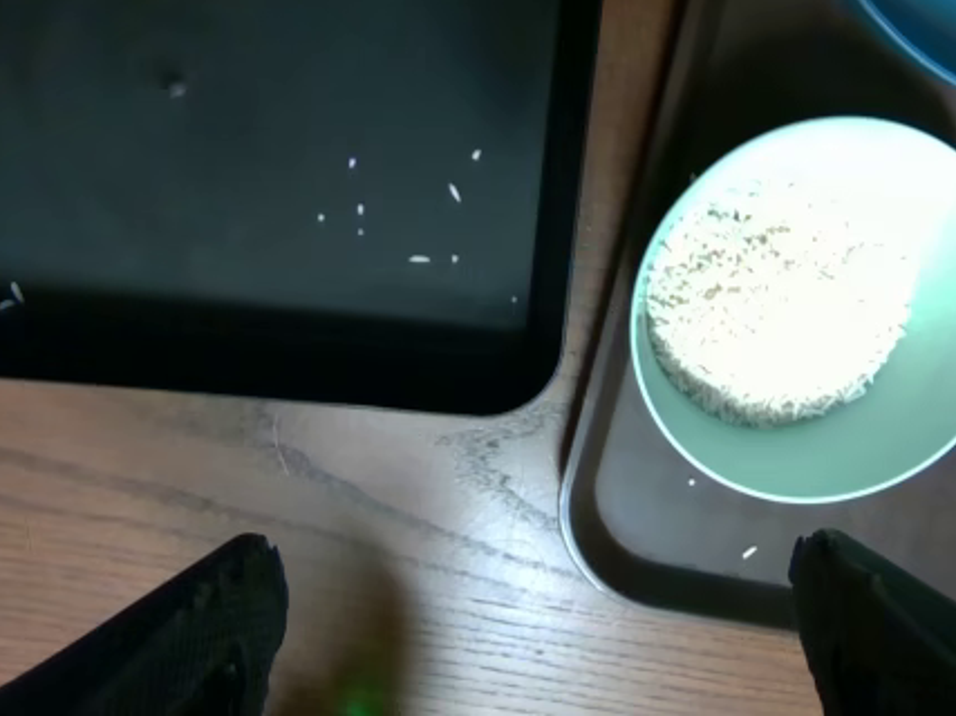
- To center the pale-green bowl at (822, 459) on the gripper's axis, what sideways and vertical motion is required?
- 9.9 cm to the right and 8.1 cm down.
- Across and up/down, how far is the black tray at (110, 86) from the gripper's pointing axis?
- 13.8 cm to the left and 3.5 cm up.
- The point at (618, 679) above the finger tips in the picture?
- No.
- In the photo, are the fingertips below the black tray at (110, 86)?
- Yes.
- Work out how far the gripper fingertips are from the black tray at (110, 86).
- Roughly 22.6 cm.
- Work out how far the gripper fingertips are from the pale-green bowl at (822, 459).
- Roughly 18.2 cm.
